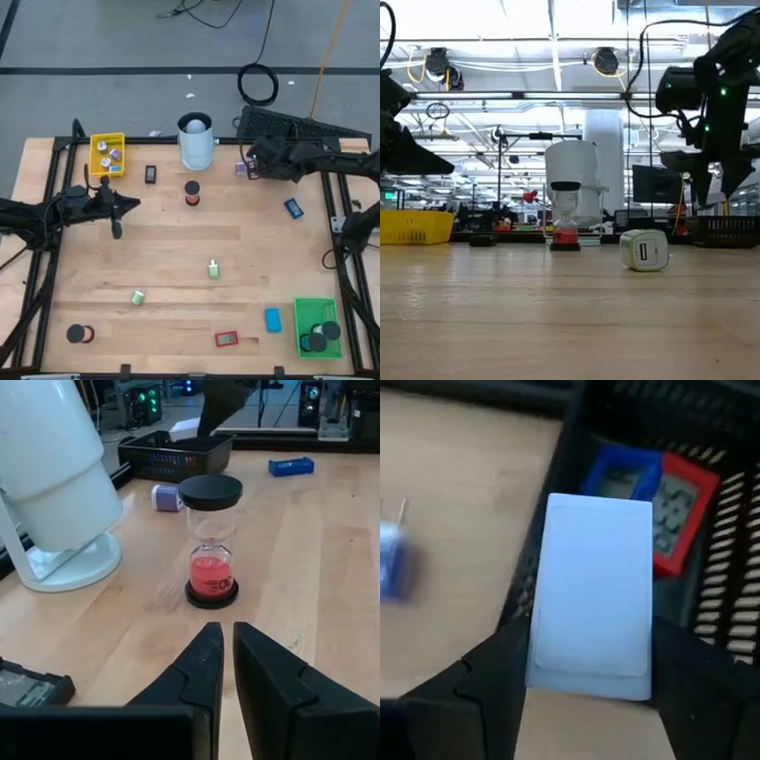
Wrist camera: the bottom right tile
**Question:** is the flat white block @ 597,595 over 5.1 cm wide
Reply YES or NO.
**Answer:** NO

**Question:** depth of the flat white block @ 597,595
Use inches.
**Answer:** Its depth is about 3.9 in.

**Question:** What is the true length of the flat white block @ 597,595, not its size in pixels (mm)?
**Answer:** Approximately 58 mm.

